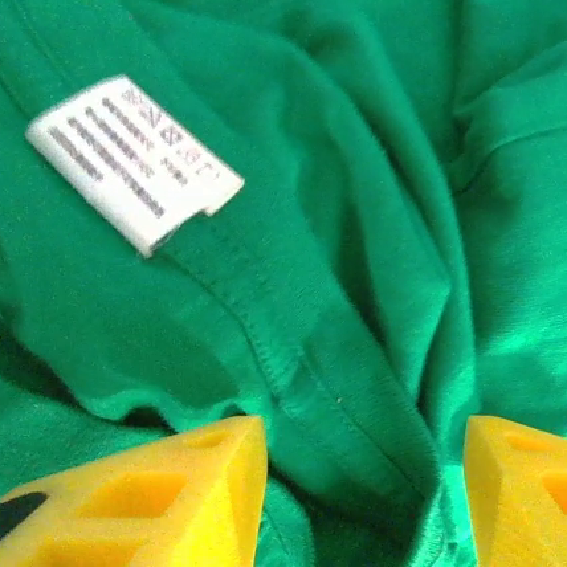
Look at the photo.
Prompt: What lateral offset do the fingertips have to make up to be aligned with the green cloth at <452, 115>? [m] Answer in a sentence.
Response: The arm's lateral step to align the jaws with the green cloth at <452, 115> is 0.027 meters to the right.

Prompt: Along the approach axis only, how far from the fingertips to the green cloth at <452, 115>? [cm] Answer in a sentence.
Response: The forward offset of the green cloth at <452, 115> from the gripper's fingertips along the tool axis is 9.2 centimeters.

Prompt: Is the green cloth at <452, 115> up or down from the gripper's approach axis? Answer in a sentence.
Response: To aim directly at the green cloth at <452, 115>, the end effector must shift, in its own frame, up.

